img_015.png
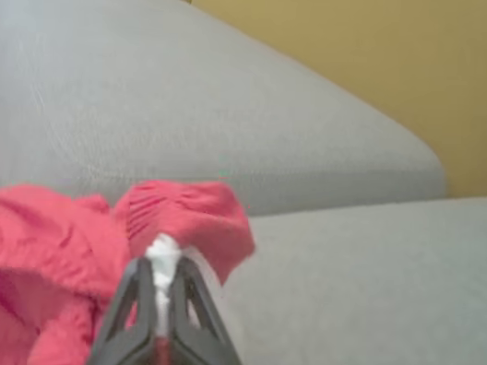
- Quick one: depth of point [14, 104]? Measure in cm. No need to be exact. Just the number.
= 60
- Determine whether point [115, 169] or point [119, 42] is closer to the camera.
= point [115, 169]
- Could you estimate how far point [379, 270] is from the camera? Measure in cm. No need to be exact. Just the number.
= 31
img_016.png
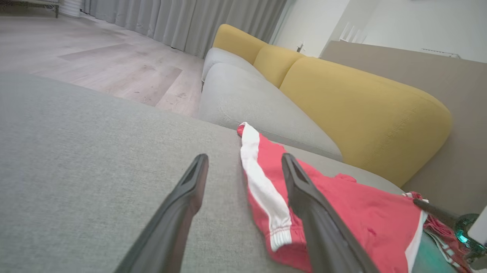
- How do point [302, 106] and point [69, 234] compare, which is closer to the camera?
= point [69, 234]
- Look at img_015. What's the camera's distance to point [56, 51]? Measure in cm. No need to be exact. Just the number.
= 65
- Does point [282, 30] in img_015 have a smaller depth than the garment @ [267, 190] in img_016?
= No
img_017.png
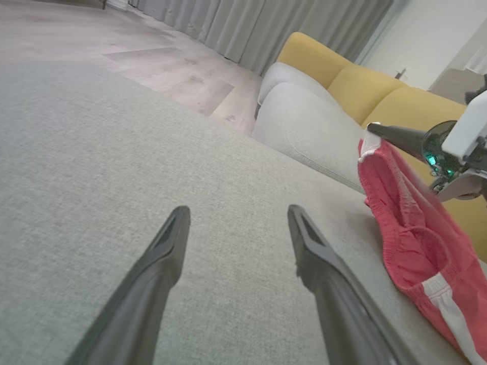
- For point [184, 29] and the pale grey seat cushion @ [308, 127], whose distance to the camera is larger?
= point [184, 29]
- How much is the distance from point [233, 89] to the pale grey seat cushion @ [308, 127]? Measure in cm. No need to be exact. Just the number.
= 157
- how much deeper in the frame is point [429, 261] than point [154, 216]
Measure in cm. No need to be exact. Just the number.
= 7
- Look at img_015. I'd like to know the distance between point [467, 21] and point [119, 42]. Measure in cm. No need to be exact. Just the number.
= 50
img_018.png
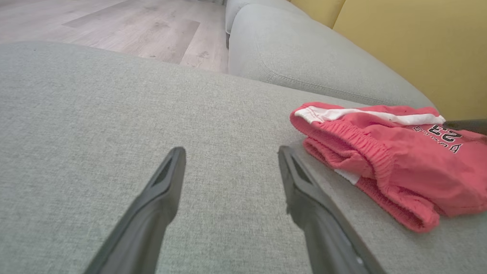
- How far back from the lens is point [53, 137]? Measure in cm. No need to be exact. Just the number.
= 16
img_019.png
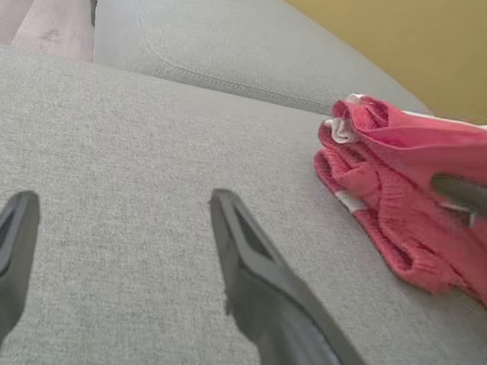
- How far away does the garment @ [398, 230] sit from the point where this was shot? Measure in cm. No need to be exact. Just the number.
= 28
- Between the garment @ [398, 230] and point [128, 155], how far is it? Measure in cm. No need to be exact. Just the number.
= 16
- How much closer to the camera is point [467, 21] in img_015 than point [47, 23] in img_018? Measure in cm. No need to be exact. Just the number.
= 50
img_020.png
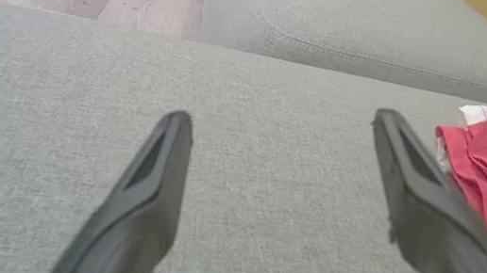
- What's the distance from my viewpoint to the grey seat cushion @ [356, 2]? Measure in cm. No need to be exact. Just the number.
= 67
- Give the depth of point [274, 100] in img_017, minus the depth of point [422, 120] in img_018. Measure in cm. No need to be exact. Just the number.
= 84
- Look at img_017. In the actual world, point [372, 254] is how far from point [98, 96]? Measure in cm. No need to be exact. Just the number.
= 38
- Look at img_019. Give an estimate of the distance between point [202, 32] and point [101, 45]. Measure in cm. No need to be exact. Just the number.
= 38
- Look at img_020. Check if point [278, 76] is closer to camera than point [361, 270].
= No
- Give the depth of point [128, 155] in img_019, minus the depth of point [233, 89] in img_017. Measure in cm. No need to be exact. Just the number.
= -191
